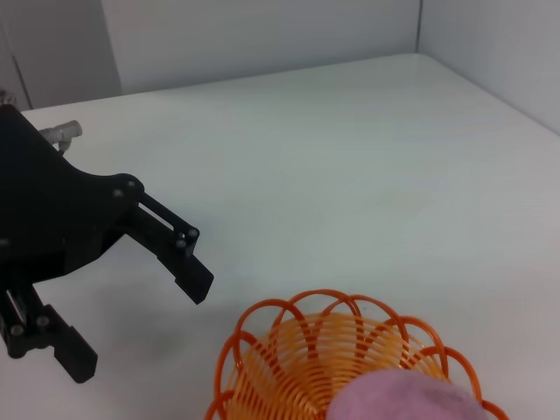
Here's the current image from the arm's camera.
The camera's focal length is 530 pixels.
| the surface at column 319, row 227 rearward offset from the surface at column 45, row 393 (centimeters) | 12.0 |
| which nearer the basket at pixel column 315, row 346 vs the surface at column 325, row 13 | basket at pixel column 315, row 346 |
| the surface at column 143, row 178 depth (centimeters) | 50.1 |
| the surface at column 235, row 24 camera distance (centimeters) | 67.5 |
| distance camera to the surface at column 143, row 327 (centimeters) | 34.1 |
